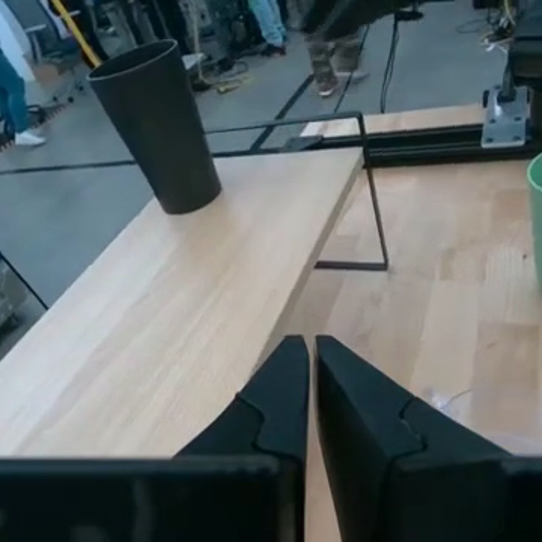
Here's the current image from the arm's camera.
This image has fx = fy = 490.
Q1. If one sentence says the black tumbler is not left of centre and another says the black tumbler is not right of centre, which sentence is wrong, the second or the first? Format: JSON
A1. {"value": "the first"}

Q2. Would pushing the black tumbler toward the gripper mean moving it rightward in the camera's view? Format: JSON
A2. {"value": "yes"}

